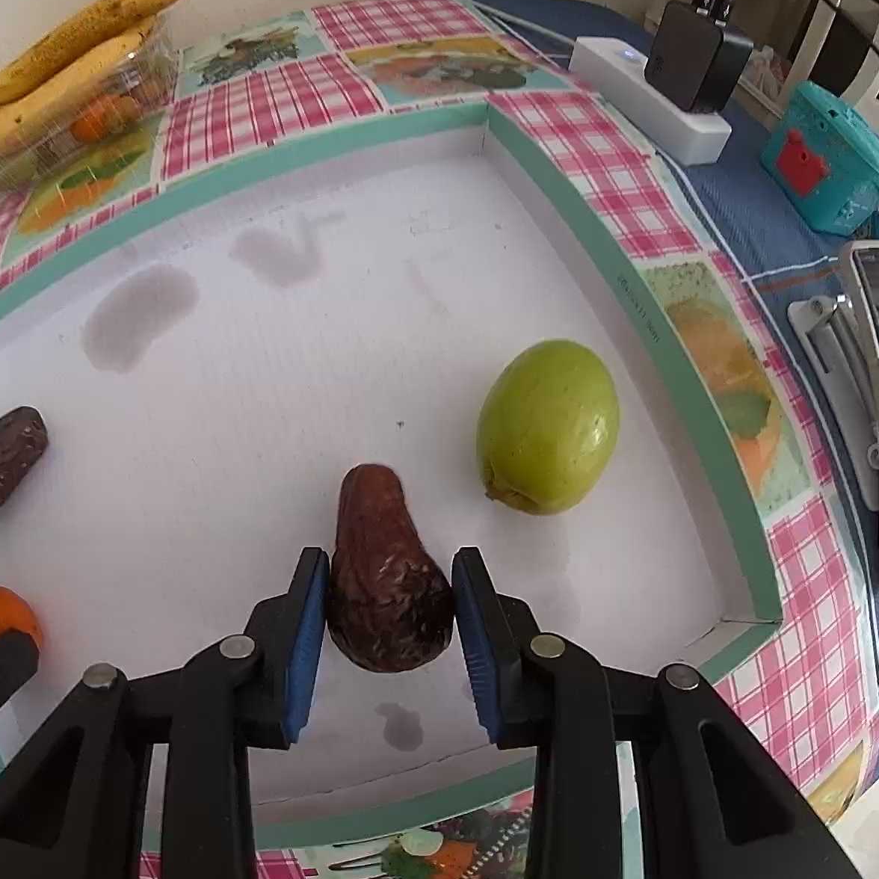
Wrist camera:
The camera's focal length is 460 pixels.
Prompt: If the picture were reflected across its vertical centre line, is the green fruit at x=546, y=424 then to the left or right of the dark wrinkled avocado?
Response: Left

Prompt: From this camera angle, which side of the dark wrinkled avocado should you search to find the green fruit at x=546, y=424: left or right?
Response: Right

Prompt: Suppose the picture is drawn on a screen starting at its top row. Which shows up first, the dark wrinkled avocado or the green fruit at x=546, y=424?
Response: The green fruit

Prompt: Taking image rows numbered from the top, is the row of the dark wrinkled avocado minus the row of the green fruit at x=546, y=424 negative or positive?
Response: Positive

